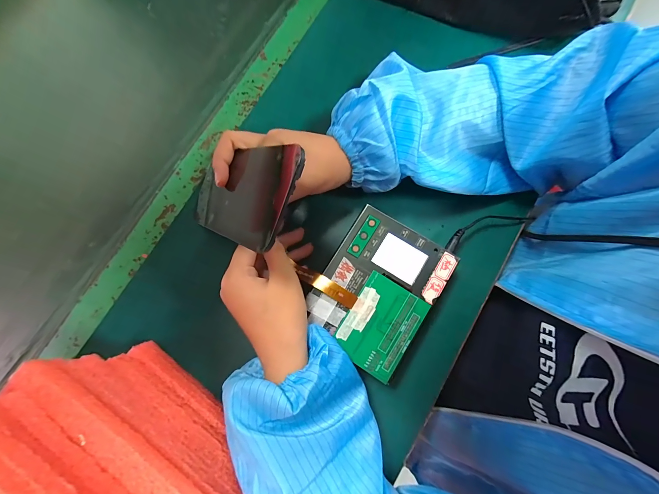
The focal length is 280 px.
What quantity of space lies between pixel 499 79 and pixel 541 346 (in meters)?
0.221

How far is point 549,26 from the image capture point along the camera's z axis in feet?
0.990

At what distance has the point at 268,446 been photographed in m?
0.174

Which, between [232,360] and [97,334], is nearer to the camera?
[232,360]

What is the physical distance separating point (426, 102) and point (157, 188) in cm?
28.4

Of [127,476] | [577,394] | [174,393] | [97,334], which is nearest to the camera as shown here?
[127,476]

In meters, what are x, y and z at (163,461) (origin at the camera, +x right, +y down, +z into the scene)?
(-0.100, 0.130, 0.171)

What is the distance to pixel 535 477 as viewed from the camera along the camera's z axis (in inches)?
7.62

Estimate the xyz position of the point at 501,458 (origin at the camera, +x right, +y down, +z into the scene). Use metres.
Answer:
(0.133, 0.164, 0.219)

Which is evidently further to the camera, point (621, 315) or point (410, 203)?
point (410, 203)

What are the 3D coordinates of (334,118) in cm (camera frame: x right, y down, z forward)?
(0.5, -11.7, 25.7)

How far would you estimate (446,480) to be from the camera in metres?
0.329

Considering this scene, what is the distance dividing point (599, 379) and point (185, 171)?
389 millimetres

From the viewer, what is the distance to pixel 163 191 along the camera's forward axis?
11.93 inches

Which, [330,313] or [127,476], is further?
[330,313]

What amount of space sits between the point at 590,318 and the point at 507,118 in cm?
16.7

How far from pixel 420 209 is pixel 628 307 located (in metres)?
0.166

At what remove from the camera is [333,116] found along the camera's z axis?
0.855 feet

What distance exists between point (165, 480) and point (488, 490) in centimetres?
27.8

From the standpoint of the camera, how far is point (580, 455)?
180 millimetres

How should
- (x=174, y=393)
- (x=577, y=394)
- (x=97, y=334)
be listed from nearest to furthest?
(x=577, y=394), (x=174, y=393), (x=97, y=334)

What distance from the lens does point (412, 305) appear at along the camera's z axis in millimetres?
240

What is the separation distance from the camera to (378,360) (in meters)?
0.234
